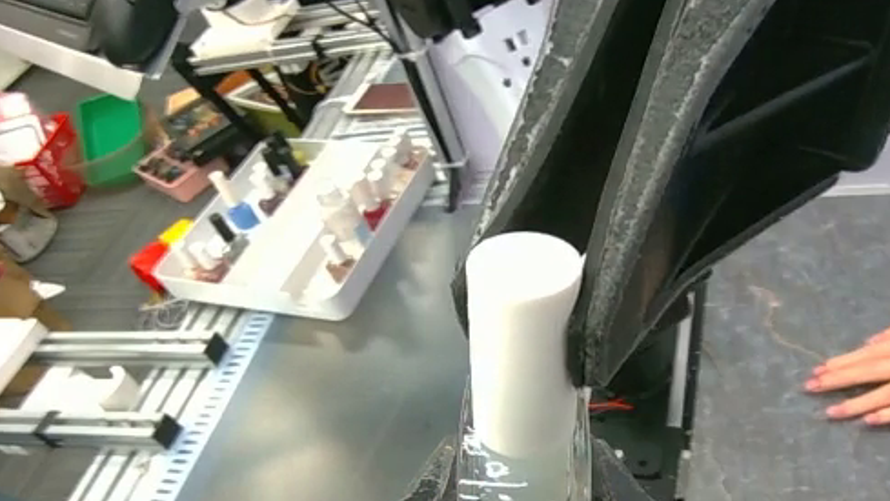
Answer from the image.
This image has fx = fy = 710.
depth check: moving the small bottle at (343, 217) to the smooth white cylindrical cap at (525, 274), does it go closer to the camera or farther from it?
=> closer
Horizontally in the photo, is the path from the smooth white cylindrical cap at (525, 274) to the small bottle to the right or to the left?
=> left
